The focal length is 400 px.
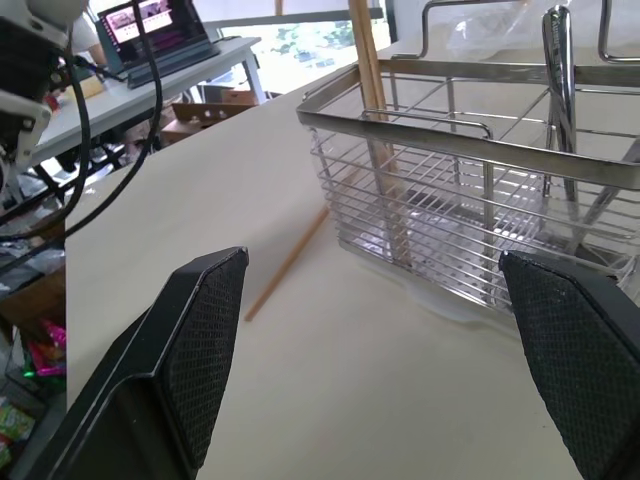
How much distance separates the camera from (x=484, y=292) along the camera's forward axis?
0.255 metres

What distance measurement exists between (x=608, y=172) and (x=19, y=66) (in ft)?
1.034

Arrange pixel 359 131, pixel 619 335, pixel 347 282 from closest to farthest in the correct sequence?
pixel 619 335 → pixel 359 131 → pixel 347 282

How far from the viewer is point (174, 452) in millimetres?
63

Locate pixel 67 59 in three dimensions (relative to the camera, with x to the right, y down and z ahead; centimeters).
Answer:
(-16.4, -12.0, 26.0)

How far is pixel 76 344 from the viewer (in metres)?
0.361

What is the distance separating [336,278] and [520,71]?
196mm

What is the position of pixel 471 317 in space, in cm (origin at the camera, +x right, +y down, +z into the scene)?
(10.7, 5.3, 26.8)

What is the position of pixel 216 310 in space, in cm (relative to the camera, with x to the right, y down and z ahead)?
(-1.9, 1.4, 7.7)

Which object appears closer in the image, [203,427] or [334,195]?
[203,427]

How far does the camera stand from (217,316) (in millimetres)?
78

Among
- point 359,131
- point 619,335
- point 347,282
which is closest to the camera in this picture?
point 619,335

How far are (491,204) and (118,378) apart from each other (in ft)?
0.633

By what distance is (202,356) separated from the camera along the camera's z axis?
0.227ft

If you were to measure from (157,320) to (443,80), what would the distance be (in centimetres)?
24.4

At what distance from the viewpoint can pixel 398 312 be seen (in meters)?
0.288

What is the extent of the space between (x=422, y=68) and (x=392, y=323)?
171 mm

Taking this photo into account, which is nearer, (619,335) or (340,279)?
(619,335)

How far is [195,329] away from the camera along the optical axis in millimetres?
67

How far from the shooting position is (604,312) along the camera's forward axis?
0.211ft

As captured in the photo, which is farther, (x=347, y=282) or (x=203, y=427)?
(x=347, y=282)

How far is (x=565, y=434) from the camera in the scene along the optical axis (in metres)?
0.074
